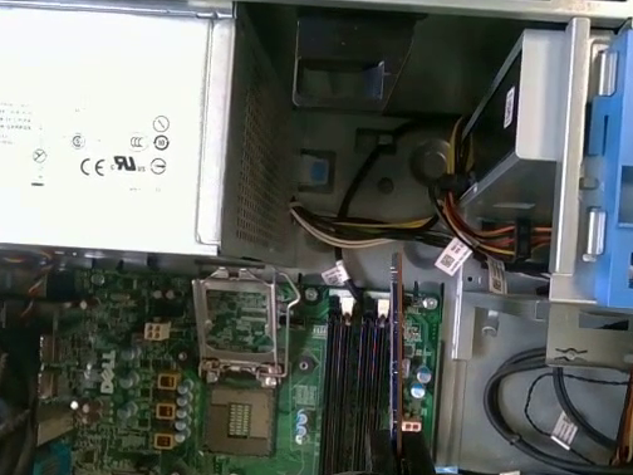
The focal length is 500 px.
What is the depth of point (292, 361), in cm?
30.3
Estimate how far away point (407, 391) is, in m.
0.301
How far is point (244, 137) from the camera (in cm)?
17.9
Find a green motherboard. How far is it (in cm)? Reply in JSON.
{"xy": [173, 439], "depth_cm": 30.4}
